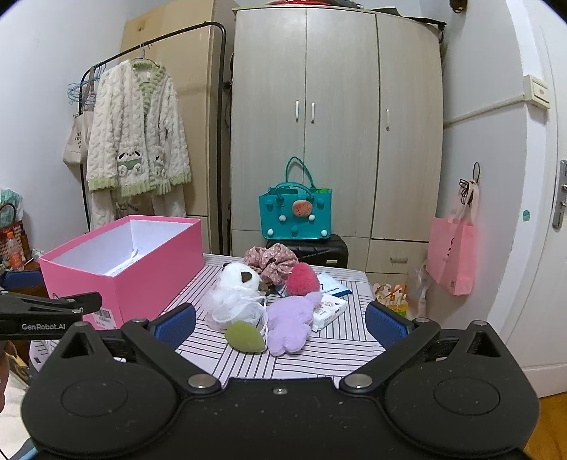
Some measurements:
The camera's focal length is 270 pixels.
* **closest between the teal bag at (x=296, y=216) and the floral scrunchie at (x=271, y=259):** the floral scrunchie
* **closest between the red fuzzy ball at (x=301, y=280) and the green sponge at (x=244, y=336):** the green sponge
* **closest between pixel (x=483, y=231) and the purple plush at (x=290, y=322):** the purple plush at (x=290, y=322)
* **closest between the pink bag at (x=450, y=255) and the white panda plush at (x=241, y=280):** the white panda plush
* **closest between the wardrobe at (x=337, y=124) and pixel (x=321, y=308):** pixel (x=321, y=308)
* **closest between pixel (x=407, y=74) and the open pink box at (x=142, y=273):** the open pink box at (x=142, y=273)
